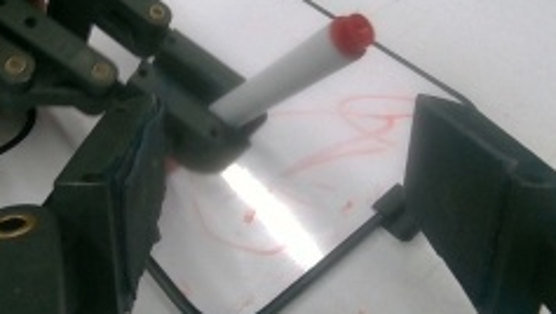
Input: Determine the distance from the marker at [282, 73] to the spot at [289, 115]. Reply in plain English.
Output: Best guess: 100 millimetres.
Input: Estimate the distance from the camera to the marker at [282, 73]. Reply in plain English.
Output: I'd estimate 129 millimetres.
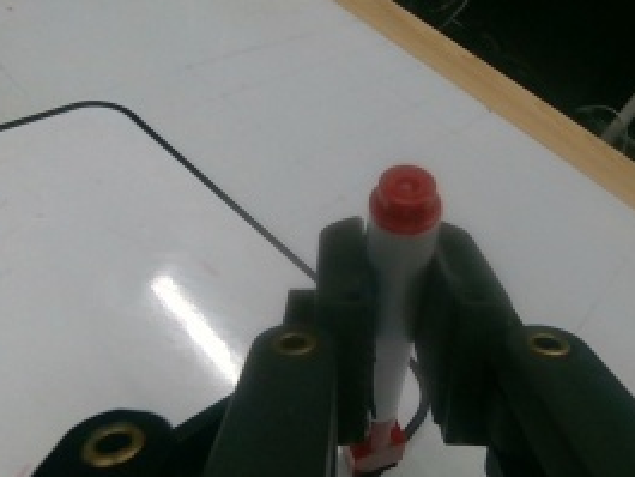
Input: Determine the distance from the spot at [89, 468] to the white marker at [396, 286]. Reply in plain English.
Output: Best guess: 54 millimetres.
Input: Estimate the distance from the camera to the white marker at [396, 286]. Reply in plain English.
Output: I'd estimate 91 millimetres.
